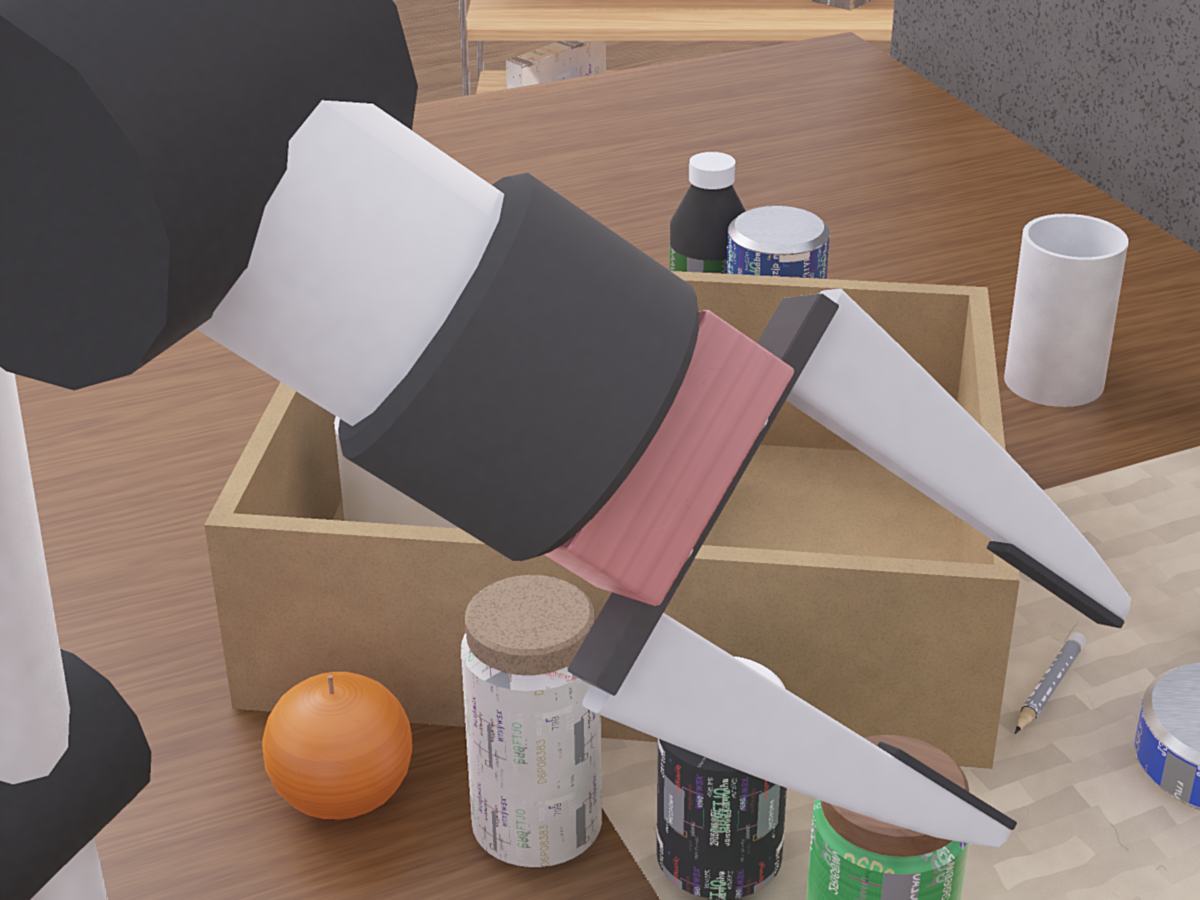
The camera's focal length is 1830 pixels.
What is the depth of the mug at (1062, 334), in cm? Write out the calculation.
Real size: about 12.8 cm
Edges: (1053, 405), (1078, 215)
Apparent size = sqrt((1078 - 1053)^2 + (405 - 215)^2) = 192 px
Depth = focal length * real size / apparent size = 1830 * 12.8 / 192 = 122.0 cm
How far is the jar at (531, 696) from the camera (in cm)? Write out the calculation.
Real size: about 14.2 cm
Edges: (524, 575), (542, 866)
Apparent size = sqrt((542 - 524)^2 + (866 - 575)^2) = 292 px
Depth = focal length * real size / apparent size = 1830 * 14.2 / 292 = 89.0 cm
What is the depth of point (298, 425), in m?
1.030
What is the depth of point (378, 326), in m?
0.373
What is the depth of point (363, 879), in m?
0.873
